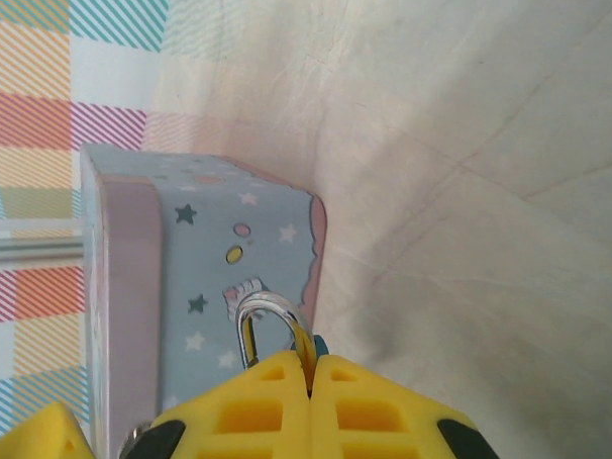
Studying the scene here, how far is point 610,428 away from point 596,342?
0.01 meters

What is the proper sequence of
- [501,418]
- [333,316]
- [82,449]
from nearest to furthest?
[501,418] < [333,316] < [82,449]

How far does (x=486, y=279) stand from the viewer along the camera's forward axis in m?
0.09

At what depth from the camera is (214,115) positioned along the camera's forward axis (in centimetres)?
25.3

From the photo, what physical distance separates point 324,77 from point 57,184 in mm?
543

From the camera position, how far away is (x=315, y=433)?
6.0 cm

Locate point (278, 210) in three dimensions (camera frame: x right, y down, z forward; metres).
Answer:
(-0.009, -0.006, 0.135)

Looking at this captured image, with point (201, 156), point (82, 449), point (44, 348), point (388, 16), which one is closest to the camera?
point (388, 16)

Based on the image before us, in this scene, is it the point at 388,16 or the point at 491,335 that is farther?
the point at 388,16

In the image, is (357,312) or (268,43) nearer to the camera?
(357,312)

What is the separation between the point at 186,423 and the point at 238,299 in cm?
7.0

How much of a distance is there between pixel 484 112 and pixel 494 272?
37 mm

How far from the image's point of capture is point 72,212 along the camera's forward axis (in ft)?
2.04

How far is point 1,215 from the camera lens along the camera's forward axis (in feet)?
1.92

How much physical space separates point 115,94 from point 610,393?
494mm

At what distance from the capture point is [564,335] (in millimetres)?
78

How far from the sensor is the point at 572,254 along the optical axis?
0.08m

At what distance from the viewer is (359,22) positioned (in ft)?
0.42

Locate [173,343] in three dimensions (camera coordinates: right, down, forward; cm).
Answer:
(-4.2, 3.6, 12.5)

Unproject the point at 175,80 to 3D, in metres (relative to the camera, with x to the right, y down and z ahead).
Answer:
(-0.113, -0.129, 0.341)

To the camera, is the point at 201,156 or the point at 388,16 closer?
the point at 388,16

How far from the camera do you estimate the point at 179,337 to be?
0.410 ft
